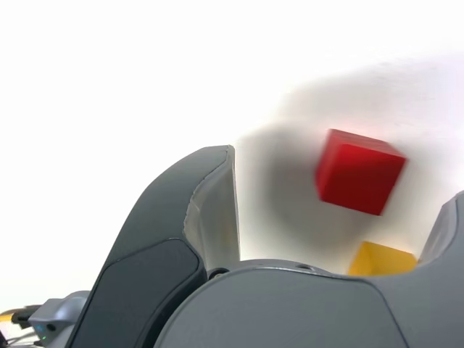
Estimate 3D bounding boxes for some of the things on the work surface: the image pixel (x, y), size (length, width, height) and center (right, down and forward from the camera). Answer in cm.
1. red cube: [356, 172], [4.0, 4.0, 4.1], [8.0, -0.5, 18.8] cm

